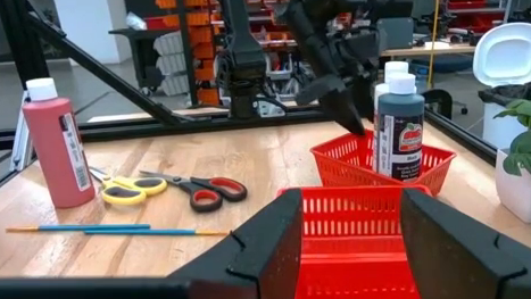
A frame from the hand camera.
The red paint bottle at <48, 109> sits 0.431 meters from the camera.
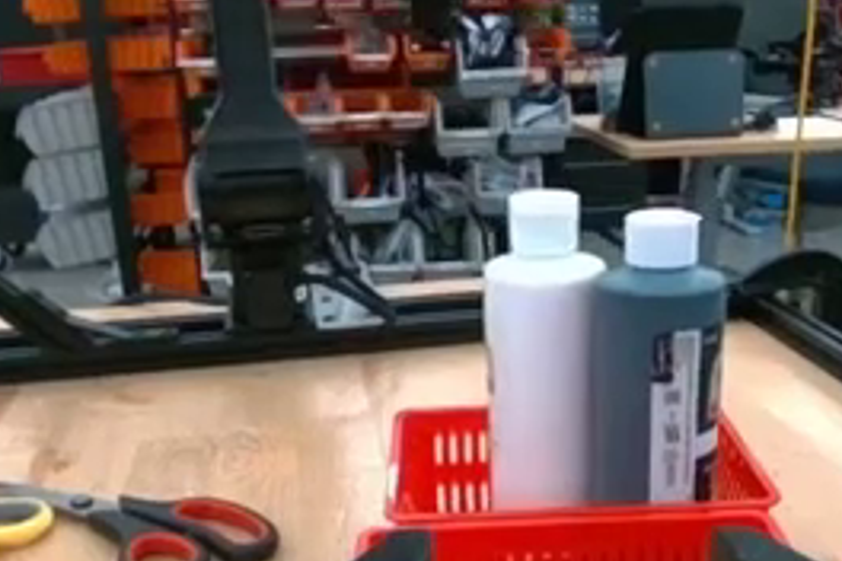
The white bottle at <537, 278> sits 0.385 meters from the camera.
